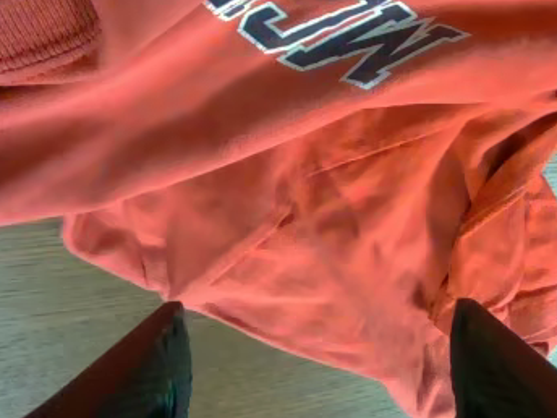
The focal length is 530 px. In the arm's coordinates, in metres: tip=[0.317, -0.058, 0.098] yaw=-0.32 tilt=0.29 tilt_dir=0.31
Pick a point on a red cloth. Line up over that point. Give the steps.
Red cloth: pixel (457, 13)
Spot straight below the gripper: (257, 164)
Error right in the image ≈ 0.071 m
Error up in the image ≈ 0.051 m
Image right, in the arm's axes = (cos(yaw), sin(yaw)) = (cos(-0.32), sin(-0.32)) = (0.949, -0.315)
Image up, in the arm's axes = (-sin(yaw), cos(yaw)) = (0.315, 0.949)
Move = error right × image right + error up × image up = 0.071 × (0.949, -0.315) + 0.051 × (0.315, 0.949) = (0.083, 0.026) m
New position = tip + move = (0.317, -0.058) + (0.083, 0.026) = (0.400, -0.032) m
Length of the move = √(0.083² + 0.026²) = 0.087 m
Lined up before moving (within 0.02 m)? 0.087 ≥ 0.02, so no
